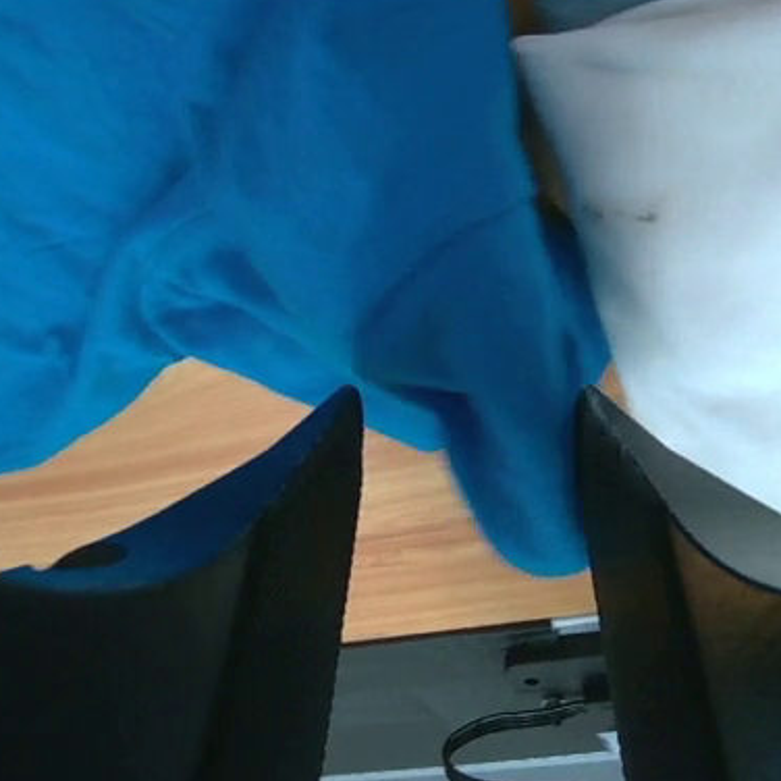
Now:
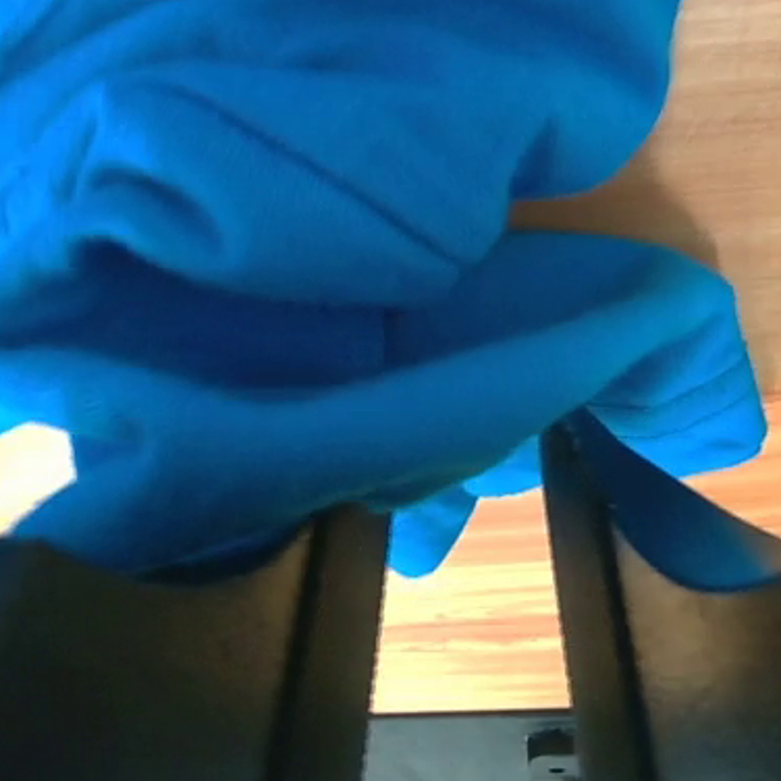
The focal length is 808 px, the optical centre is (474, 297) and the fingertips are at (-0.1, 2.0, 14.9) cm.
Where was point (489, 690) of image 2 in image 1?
[455, 605]
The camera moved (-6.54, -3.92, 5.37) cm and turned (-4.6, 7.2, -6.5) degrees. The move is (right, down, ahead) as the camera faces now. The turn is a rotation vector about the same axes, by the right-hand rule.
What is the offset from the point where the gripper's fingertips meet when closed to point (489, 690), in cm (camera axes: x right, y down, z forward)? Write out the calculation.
In image 1: (455, 605)
Lens distortion: small
Corrected for the turn = (455, 605) rotated by (4.6, -7.2, 6.5) degrees = (324, 527)
Disparity in x = 324 - 489 = -165 px
Pixels from centre = 324 - 474 = -150 px
Depth = (focal length * move right - pixels from centre * move ahead) / disparity = (808 * (-6.54) - (-150) * 5.37) / (-165) = (-5284.32 - (-805.5)) / (-165) = -4478.82 / (-165) = 27.1 cm
Right of the camera = (x - centre x) * depth / focal length = (489 - 474) * 27.1 / 808 = 0.5 cm
Down from the camera = (y - centre y) * depth / focal length = (690 - 297) * 27.1 / 808 = 13.2 cm
Offset = (right, down, depth) - fingertips = (0.5, 13.2, 27.1) - (-0.1, 2.0, 14.9) = (0.6, 11.2, 12.2) cm
Would the fingertips close on that exact spot? no
